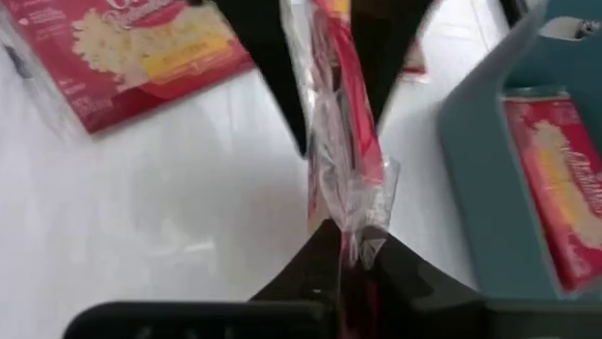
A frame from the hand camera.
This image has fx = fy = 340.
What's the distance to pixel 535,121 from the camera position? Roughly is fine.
~29 cm
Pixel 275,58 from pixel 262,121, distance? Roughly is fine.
~14 cm
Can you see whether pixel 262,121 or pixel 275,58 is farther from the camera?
Pixel 262,121
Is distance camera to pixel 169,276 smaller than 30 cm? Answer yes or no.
Yes
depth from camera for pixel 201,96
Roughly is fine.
~24 cm
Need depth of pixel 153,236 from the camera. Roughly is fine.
~20 cm
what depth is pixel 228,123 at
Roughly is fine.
~24 cm
